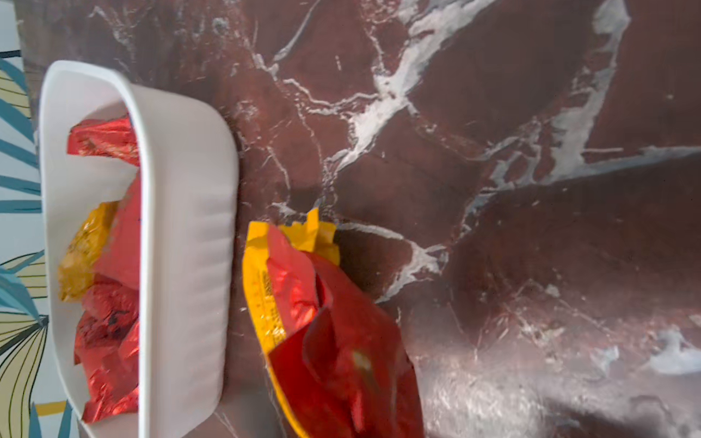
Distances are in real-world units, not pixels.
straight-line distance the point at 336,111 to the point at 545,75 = 0.096 metres.
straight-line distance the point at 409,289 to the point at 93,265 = 0.194 metres.
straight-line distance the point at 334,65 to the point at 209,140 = 0.084 metres.
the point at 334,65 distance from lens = 0.184 metres.
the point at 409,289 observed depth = 0.173 metres.
